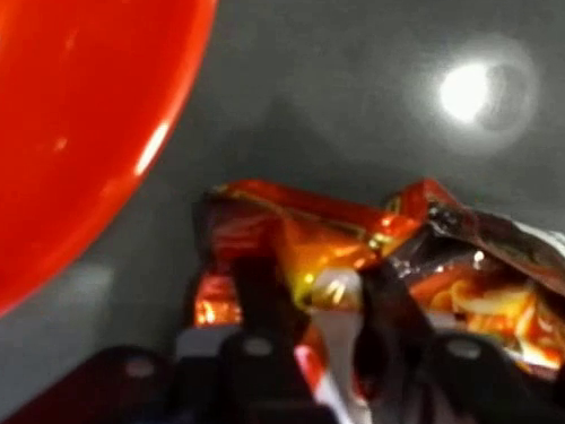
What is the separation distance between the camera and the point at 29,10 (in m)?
0.159

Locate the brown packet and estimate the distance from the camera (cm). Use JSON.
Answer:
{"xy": [506, 309], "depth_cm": 17.8}

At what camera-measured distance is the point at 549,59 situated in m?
0.224

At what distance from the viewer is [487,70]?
8.54 inches

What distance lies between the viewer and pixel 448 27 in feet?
0.685

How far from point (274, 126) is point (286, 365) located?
0.083 meters

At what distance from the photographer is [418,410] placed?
5.44 inches

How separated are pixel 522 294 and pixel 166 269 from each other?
7.7 cm

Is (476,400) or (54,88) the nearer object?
(476,400)

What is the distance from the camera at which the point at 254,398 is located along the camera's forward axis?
4.38 inches

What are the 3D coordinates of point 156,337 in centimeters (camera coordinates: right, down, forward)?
(-3.0, 3.0, 19.2)

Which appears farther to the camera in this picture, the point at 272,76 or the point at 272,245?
the point at 272,76

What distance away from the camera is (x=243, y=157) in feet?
0.631

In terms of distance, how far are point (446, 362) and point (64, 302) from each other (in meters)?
0.089

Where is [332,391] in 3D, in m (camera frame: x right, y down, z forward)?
(0.009, 0.034, 0.160)

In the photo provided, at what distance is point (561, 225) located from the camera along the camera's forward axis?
0.240m

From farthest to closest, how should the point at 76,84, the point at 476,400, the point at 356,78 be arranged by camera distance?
the point at 356,78, the point at 76,84, the point at 476,400

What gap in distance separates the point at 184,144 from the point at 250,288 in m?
0.047

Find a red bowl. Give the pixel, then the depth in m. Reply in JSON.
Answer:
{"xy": [78, 106], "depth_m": 0.150}
